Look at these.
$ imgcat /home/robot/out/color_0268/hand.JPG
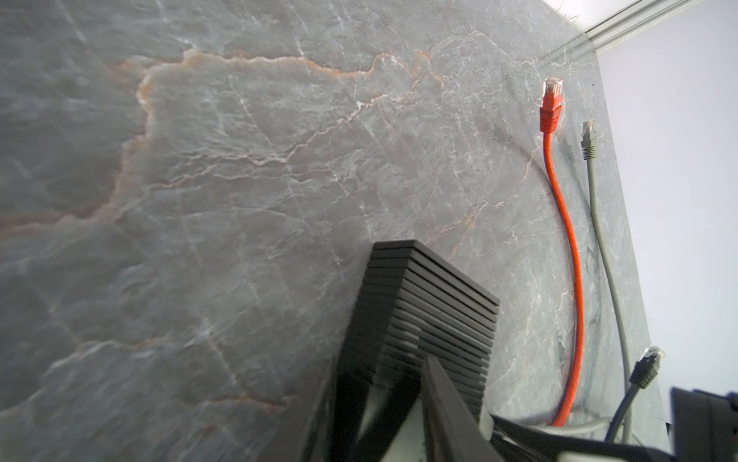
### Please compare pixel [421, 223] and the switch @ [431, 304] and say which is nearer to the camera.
The switch @ [431, 304] sits closer.

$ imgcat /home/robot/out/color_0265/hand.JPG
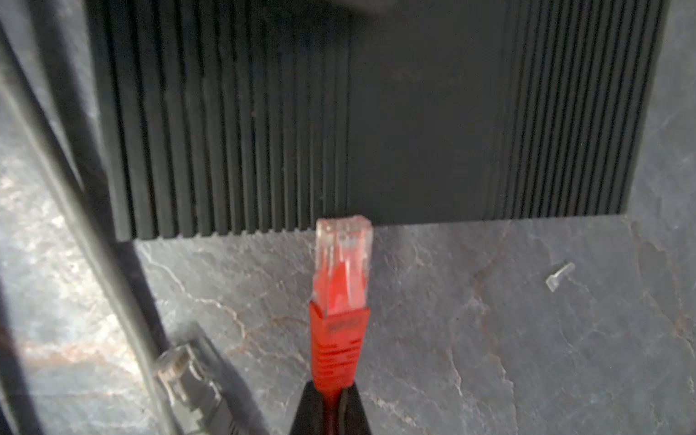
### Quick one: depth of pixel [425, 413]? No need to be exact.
That's 13 centimetres.

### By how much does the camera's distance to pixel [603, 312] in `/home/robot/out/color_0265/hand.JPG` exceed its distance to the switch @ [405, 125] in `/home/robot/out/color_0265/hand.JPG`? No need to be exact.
About 7 centimetres further away.

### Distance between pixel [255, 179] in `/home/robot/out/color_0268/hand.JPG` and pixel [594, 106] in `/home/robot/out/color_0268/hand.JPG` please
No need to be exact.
Approximately 49 centimetres.

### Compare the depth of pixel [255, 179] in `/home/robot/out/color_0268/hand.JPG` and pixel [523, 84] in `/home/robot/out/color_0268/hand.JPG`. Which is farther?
Pixel [523, 84] in `/home/robot/out/color_0268/hand.JPG` is the farther one.

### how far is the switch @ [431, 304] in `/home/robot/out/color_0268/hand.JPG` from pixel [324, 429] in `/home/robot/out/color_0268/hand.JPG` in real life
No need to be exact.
I get 5 centimetres.

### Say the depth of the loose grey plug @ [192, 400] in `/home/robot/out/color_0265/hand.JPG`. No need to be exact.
9 centimetres or so.

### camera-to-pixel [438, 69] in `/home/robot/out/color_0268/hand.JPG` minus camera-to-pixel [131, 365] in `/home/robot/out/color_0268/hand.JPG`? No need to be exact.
It's 10 centimetres deeper.

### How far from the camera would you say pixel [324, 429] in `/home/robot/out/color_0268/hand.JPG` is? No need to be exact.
The depth is 8 centimetres.

